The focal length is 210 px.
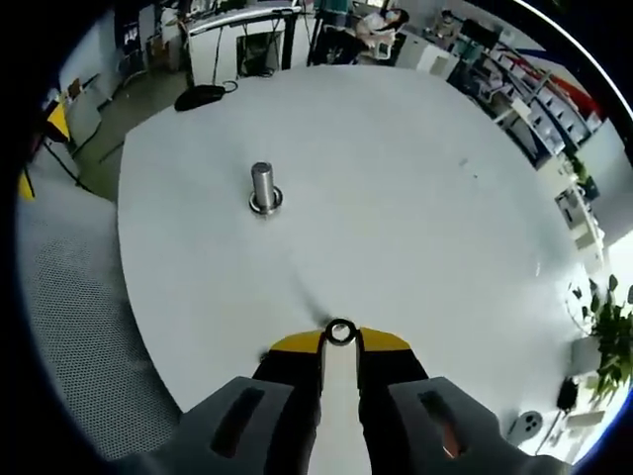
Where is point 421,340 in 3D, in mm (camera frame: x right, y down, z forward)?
(98, 112, 194)

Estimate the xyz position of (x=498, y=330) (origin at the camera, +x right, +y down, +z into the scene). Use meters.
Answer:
(0.248, 0.137, 0.215)

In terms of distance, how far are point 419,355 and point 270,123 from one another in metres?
0.380

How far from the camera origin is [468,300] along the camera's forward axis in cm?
22.5

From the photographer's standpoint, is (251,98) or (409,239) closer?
(409,239)

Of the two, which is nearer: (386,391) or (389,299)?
(386,391)

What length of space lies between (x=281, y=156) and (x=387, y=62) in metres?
3.560

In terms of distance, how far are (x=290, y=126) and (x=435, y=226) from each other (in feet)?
0.863

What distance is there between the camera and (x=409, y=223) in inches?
10.00

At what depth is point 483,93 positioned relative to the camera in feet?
7.992

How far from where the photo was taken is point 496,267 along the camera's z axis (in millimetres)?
259

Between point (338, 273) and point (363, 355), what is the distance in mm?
130

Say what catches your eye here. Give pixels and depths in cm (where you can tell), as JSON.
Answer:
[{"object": "small metal washer", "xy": [339, 332]}, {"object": "table", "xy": [415, 198], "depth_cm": 27.5}, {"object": "thick stud", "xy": [261, 187], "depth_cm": 18.1}]

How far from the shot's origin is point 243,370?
0.152 m

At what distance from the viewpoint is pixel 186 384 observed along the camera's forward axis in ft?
0.425

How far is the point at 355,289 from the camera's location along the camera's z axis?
0.206 meters

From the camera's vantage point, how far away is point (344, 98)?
0.360 meters

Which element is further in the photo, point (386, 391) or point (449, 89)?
point (449, 89)
